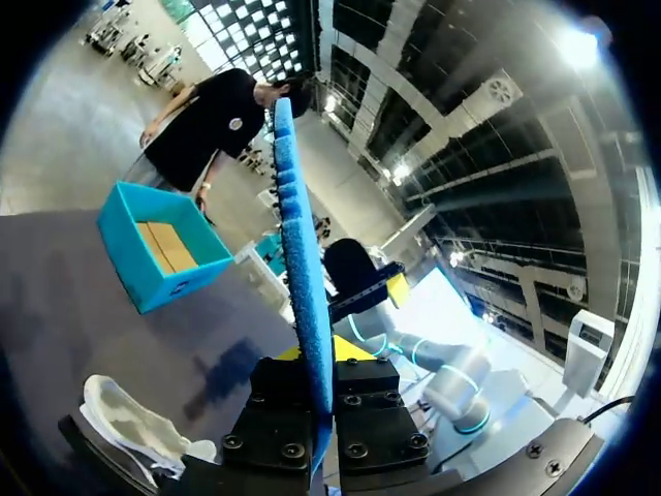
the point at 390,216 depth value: 735.9 cm.
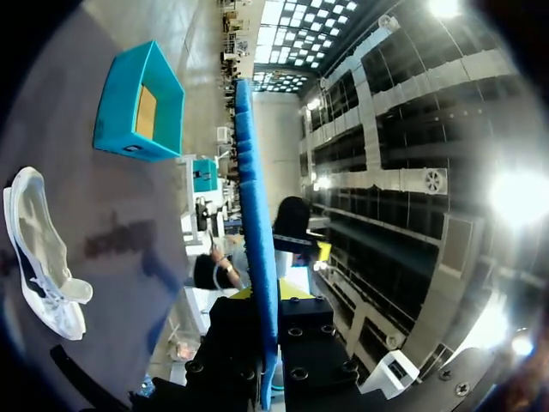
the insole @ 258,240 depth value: 6.0 cm.
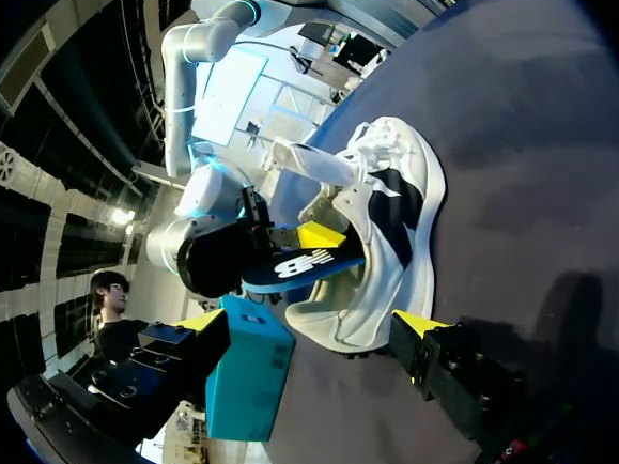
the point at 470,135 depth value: 18.0 cm.
